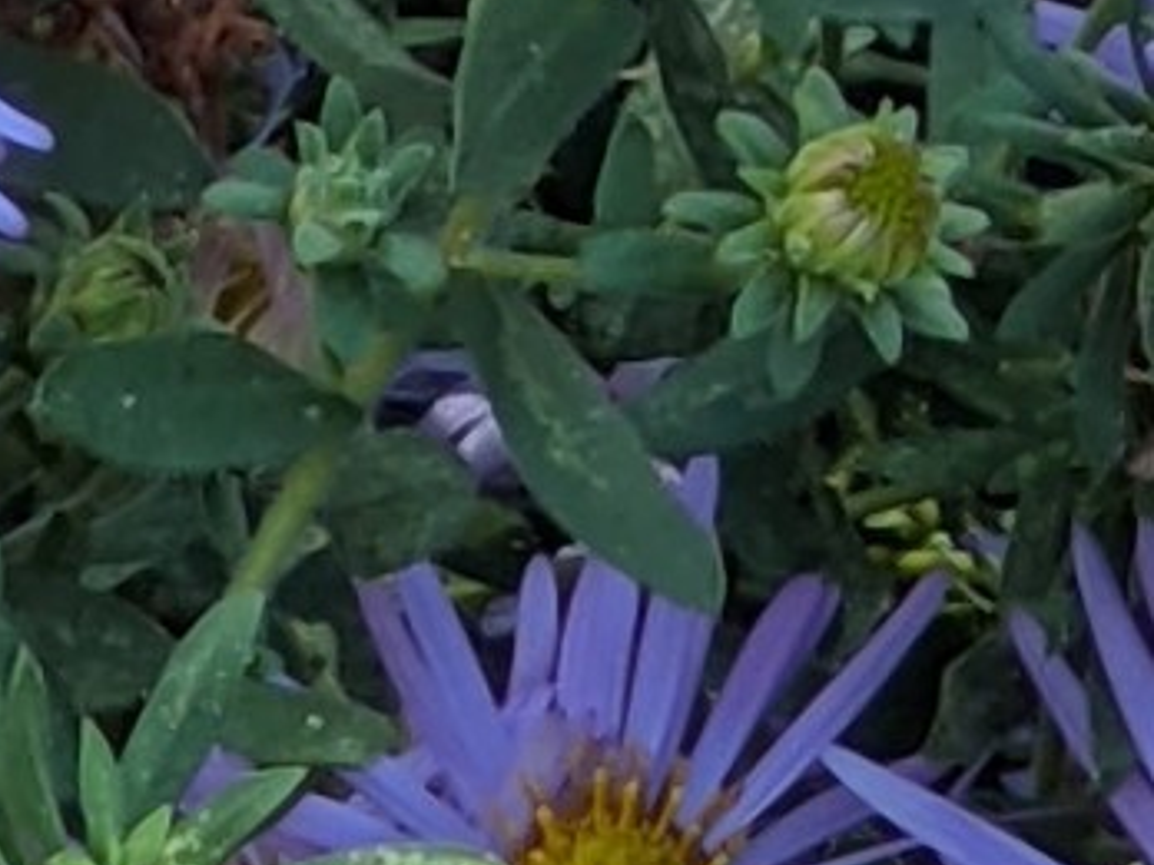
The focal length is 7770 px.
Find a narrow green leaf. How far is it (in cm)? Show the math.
Location: (581, 449)
Edges: (459, 286), (704, 608)
Size in the image = √((704 - 459)² + (608 - 286)²) = 405 px
Physical size ≈ 1.4 cm
Distance = focal length · physical size / size in the image = 7770 · 1.4 / 405 = 26.9 cm
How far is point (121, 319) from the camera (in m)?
0.270
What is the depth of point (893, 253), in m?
0.261
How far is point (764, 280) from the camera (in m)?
0.262
